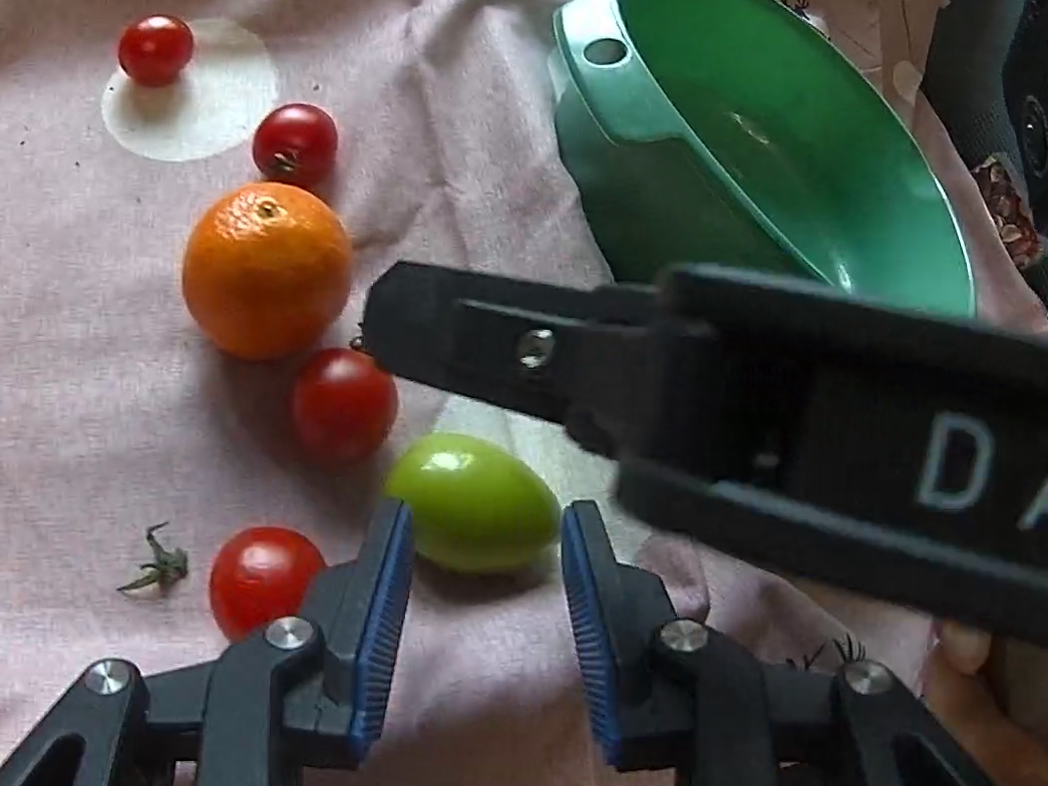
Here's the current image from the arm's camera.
(1) If the photo is rotated 180 degrees, on which side of the small orange @ (268, 258) does the green fruit @ (479, 511) appear, left or right?
A: right
B: left
Solution: B
(2) Reading the photo as a north-up map, which of the green fruit @ (479, 511) or the small orange @ (268, 258) would you reach first when walking in from its southern edge?
A: the green fruit
B: the small orange
Solution: A
(3) Tap the green fruit @ (479, 511) on its left side, camera view. Does the green fruit @ (479, 511) end up farther or closer, relative to the small orange @ (268, 258)?
A: closer
B: farther
Solution: B
